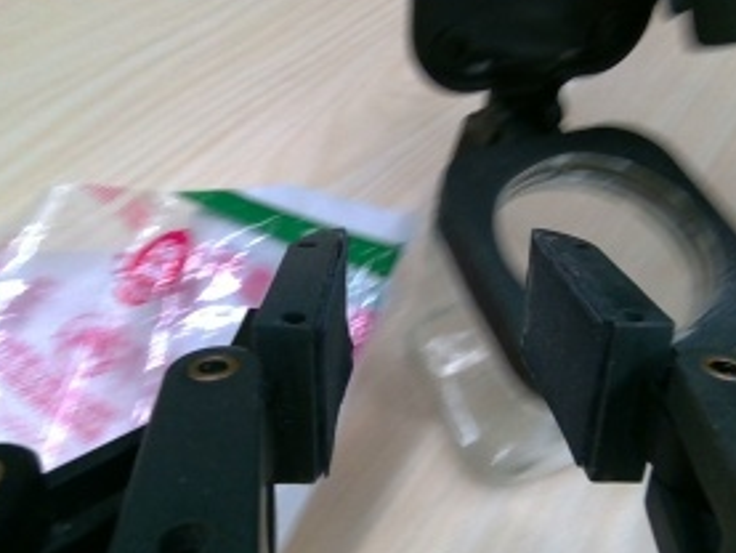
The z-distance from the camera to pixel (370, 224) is 18.4 centimetres.
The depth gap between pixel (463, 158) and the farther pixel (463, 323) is 6.6 centimetres.
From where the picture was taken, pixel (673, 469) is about 6.7 centimetres away.
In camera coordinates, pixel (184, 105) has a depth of 27.8 centimetres.
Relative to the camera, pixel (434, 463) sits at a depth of 18.9 centimetres.
